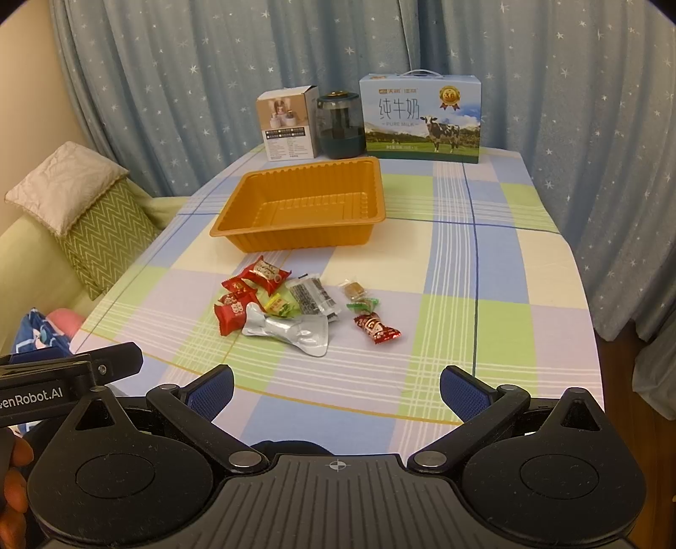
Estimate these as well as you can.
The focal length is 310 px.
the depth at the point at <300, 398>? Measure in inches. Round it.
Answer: 13 in.
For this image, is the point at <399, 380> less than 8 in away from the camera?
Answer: No.
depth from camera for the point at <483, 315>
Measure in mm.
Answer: 367 mm.
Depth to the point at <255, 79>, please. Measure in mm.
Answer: 836 mm.
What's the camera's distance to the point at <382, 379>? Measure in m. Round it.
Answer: 0.33 m.
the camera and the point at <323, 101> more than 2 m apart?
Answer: No.
